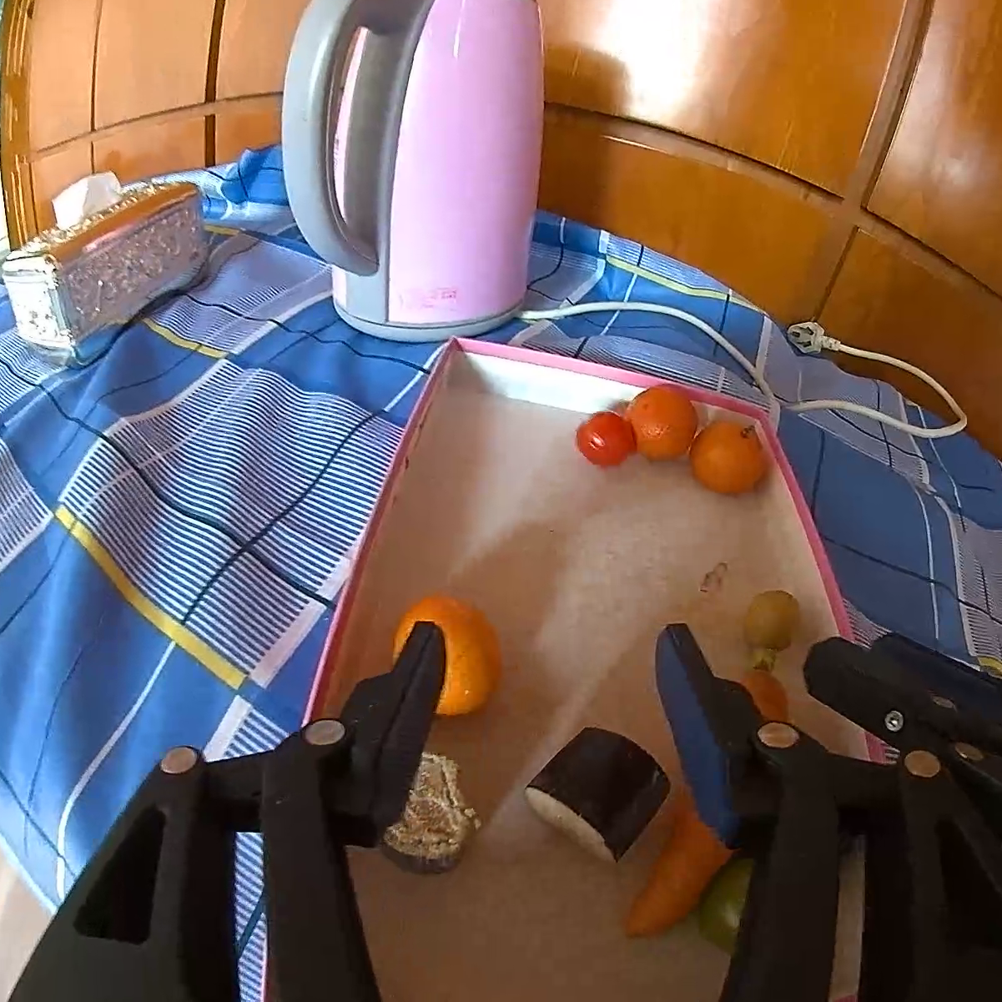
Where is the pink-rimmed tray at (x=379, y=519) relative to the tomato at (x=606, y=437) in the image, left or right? Left.
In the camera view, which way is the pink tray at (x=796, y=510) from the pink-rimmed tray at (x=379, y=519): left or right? Right.
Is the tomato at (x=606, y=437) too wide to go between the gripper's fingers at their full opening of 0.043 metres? No.
